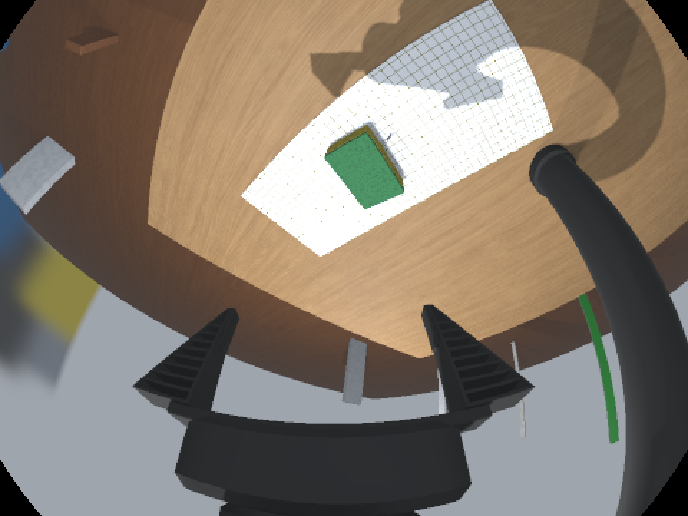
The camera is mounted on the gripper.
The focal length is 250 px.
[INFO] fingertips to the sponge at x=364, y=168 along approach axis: 23.0 cm.
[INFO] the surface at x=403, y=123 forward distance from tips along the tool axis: 24.2 cm.
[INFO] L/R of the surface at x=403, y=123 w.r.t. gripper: Right.
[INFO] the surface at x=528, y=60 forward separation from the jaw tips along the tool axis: 18.9 cm.
